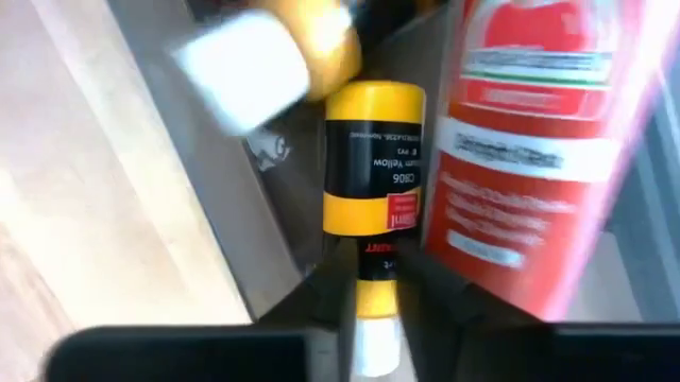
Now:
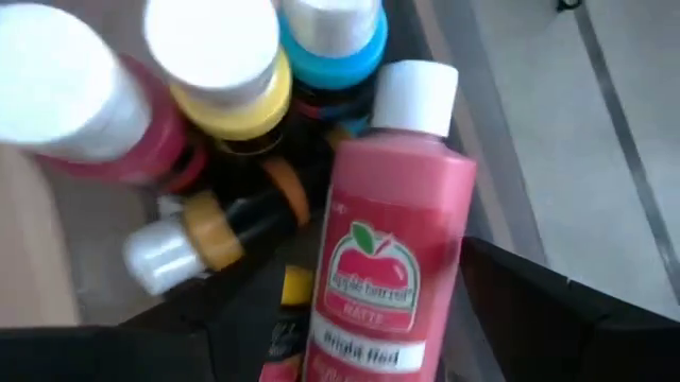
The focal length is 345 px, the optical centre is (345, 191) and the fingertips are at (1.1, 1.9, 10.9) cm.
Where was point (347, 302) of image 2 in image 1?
[497, 87]
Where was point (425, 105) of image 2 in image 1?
out of view
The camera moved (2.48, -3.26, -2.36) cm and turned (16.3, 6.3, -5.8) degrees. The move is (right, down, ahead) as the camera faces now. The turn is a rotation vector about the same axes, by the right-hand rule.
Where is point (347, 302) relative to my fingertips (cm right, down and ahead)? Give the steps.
In image 1: (497, 87)
Lens distortion: small
Without the rotation = (497, 87) rotated by (-16.3, -6.3, 5.8) degrees = (453, 203)
Parallax in x = 453 − 347 = 106 px
Pixels from centre = 453 − 345 = 108 px
Depth = (focal length × move right − pixels from centre × move ahead) ÷ parallax = (345 × 2.48 − 108 × (-2.36)) ÷ 106 = (855.6 − (-254.88)) ÷ 106 = 1110.48 ÷ 106 = 10.5 cm
Right of the camera = (x − centre x) × depth ÷ focal length = (347 − 345) × 10.5 ÷ 345 = 0.1 cm
Down from the camera = (y − centre y) × depth ÷ focal length = (302 − 191) × 10.5 ÷ 345 = 3.4 cm
Offset = (right, down, depth) − fingertips = (0.1, 3.4, 10.5) − (1.1, 1.9, 10.9) = (-1.0, 1.5, -0.4) cm
Would closing now pinch that exact spot? maybe
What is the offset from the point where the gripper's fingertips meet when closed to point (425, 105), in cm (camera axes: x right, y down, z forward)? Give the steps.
In image 1: out of view, so can't triangulate
Estimated depth ≈ 10.5 cm
Right of the camera = (x − centre x) × depth ÷ focal length = (425 − 345) × 10.5 ÷ 345 = 2.4 cm
Down from the camera = (y − centre y) × depth ÷ focal length = (105 − 191) × 10.5 ÷ 345 = -2.6 cm
Offset = (right, down, depth) − fingertips = (2.4, -2.6, 10.5) − (1.1, 1.9, 10.9) = (1.3, -4.5, -0.4) cm
Would closing now pinch that exact spot? no
